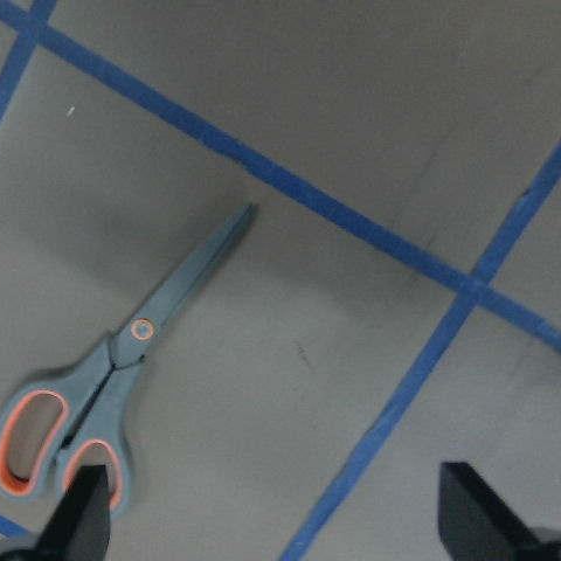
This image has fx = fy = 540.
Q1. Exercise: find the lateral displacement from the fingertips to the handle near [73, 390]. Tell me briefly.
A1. Maybe 9.2 cm left.

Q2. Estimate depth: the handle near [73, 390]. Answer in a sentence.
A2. I'd estimate 27.7 cm.

